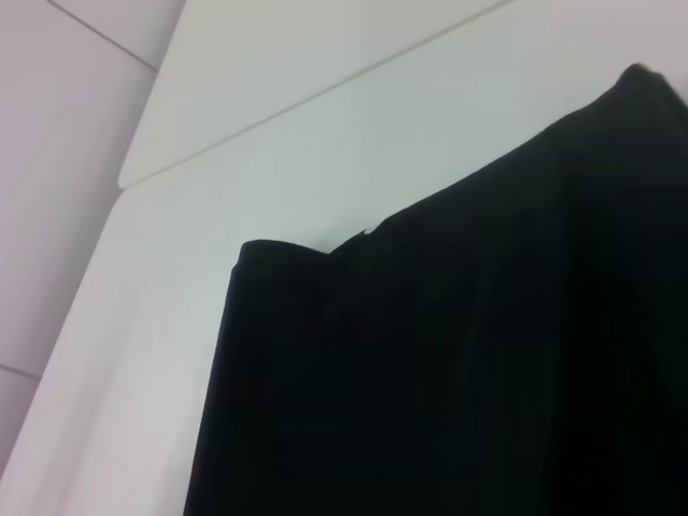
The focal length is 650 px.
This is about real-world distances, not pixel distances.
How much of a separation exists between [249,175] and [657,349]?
13.49 inches

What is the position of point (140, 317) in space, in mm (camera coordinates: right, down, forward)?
(-170, 46, 530)

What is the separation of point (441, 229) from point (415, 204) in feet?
0.091

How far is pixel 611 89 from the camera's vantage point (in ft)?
0.864

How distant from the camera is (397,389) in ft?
0.918

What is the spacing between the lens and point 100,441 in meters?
0.488

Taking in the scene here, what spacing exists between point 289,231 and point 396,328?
0.140 m

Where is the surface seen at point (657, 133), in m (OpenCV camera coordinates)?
(0.112, -0.046, 0.239)

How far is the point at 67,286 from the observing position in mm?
739

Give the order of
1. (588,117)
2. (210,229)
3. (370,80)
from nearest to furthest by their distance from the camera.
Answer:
(588,117) → (370,80) → (210,229)

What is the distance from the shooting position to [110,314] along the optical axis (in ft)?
1.906

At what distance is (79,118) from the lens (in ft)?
2.462

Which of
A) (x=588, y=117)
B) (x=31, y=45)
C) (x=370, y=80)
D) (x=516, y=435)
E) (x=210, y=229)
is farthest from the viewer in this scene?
(x=31, y=45)

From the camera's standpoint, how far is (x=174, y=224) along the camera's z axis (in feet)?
1.837

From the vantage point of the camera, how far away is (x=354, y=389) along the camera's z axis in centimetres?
29.7

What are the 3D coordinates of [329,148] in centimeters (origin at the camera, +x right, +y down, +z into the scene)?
(-1.3, -7.2, 41.8)

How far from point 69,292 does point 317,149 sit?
44.3cm

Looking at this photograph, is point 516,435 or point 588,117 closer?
point 516,435

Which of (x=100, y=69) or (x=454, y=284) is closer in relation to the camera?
(x=454, y=284)

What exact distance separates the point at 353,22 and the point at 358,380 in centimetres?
28.1

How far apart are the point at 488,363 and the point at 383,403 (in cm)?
5.4

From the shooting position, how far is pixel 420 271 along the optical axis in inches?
11.65

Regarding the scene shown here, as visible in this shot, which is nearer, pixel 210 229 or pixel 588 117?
pixel 588 117
